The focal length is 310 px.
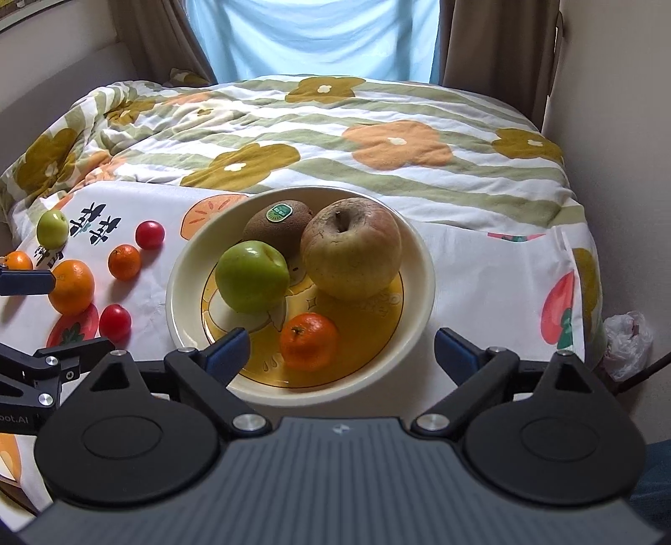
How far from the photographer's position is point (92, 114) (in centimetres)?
79.4

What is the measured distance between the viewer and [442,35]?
3.394 ft

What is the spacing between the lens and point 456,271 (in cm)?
25.9

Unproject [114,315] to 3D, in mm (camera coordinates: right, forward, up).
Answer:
(-189, 210, -49)

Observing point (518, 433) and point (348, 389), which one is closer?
point (518, 433)

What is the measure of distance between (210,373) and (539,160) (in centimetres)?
84.9

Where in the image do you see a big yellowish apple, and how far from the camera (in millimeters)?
(350,247), 194 millimeters

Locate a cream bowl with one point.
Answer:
(424,294)

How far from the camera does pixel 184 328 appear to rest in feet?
0.655

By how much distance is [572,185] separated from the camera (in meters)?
0.839

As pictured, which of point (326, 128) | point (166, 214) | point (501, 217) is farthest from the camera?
point (326, 128)

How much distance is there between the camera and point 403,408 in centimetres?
18.4

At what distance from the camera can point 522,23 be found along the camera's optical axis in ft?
2.697

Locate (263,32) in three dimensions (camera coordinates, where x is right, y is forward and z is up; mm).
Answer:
(-378, 1244, 1134)

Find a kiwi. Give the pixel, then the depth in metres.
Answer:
(273,227), 0.244 metres

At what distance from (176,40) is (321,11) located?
802 mm

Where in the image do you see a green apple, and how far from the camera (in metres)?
[252,277], 0.202 metres

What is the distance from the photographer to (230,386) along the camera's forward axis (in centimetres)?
16.3

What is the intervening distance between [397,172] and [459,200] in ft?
0.511

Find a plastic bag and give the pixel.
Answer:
(627, 344)

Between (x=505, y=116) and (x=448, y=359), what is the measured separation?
3.592ft

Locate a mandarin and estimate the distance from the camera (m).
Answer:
[308, 342], 0.176 m

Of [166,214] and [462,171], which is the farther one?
[462,171]
